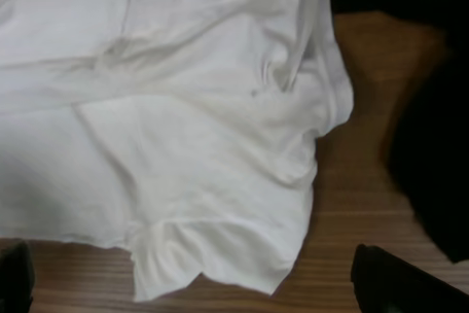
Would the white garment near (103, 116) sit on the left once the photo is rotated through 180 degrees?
no
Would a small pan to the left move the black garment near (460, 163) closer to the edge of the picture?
yes
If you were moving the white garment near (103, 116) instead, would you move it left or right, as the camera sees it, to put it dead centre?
right
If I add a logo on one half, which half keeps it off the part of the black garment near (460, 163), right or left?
left
